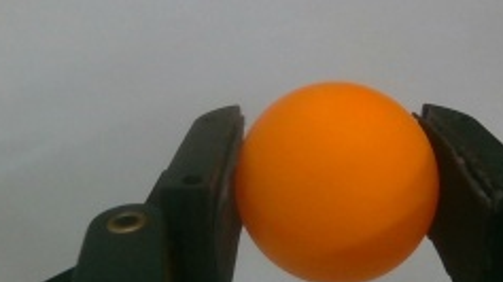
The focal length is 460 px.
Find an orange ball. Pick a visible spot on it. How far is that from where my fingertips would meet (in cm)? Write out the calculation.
Where the fingertips would meet: at (326, 145), depth: about 11.4 cm
Orange ball: at (338, 177), depth: about 6.8 cm
Forward = object depth - fingertip depth = 6.8 - 11.4 = -4.6 cm
Right of the fingertips: about -0.2 cm
Down from the fingertips: about 0.2 cm
Straight-line distance = sqrt(forward^2 + right^2 + down^2) = sqrt((-4.6)^2 + (-0.2)^2 + 0.2^2) = 4.6 cm
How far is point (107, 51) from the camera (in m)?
0.256
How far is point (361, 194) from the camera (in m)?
0.068
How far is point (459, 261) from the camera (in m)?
0.075
